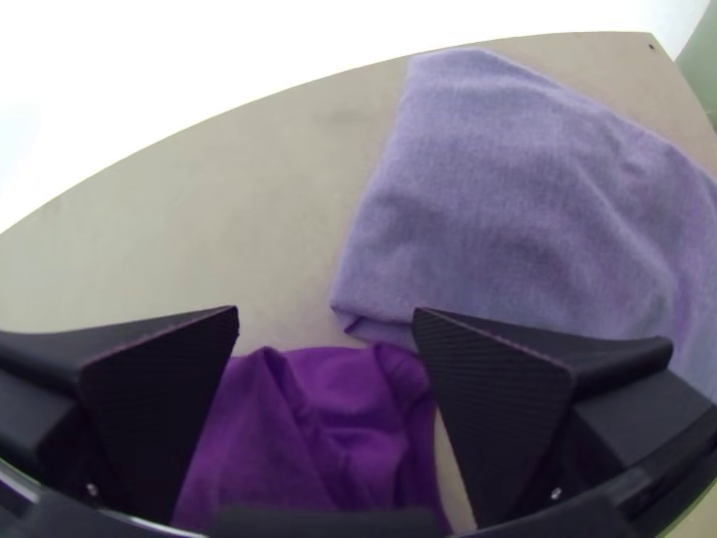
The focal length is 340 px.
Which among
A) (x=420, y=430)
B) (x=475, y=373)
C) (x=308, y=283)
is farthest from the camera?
(x=308, y=283)

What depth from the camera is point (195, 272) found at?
195mm

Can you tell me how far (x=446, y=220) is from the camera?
0.451 ft

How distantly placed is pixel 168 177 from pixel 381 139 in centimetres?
15.2

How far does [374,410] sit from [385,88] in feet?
0.613

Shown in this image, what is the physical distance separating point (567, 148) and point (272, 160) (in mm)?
165

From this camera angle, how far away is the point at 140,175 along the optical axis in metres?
0.217

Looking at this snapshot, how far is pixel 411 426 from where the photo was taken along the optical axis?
155 millimetres

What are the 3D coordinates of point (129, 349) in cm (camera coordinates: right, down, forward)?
(-4.2, 1.7, 5.3)

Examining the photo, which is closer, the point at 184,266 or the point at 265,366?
the point at 265,366

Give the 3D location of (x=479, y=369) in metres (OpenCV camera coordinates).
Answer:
(0.030, 0.025, 0.078)

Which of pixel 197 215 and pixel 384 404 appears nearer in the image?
pixel 384 404

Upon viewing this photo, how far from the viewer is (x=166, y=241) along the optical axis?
0.202 m

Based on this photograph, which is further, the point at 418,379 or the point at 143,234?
the point at 143,234

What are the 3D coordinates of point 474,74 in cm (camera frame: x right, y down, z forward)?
(5.7, -9.0, 13.6)

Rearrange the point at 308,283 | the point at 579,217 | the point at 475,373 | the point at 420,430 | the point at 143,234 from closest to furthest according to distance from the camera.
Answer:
the point at 475,373, the point at 579,217, the point at 420,430, the point at 308,283, the point at 143,234

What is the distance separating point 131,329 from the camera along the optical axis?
6.5 centimetres

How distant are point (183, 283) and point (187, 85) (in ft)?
0.532

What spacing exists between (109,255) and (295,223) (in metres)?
0.156

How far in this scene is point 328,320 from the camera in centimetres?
17.8

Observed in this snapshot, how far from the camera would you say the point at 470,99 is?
13.5cm

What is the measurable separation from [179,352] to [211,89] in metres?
0.232

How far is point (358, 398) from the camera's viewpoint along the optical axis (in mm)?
157
